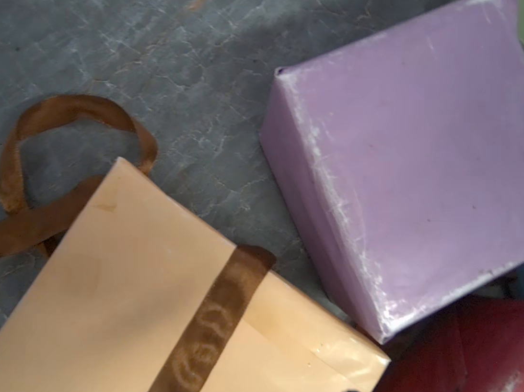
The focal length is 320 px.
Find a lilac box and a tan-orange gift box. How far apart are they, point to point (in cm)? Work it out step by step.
Lilac box: pixel (414, 146), depth ≈ 15.8 cm
Tan-orange gift box: pixel (82, 346), depth ≈ 15.2 cm
Gap across the image ≈ 18.2 cm
Depth gap = 15.8 - 15.2 = 0.6 cm
Distance = √(gap across the image² + depth gap²) = √(18.2² + 0.6²) = 18.2 cm
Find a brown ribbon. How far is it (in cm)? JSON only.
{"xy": [30, 228], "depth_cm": 19.4}
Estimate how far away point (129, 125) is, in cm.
21.8
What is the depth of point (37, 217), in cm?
19.7
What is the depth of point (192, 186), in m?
0.225
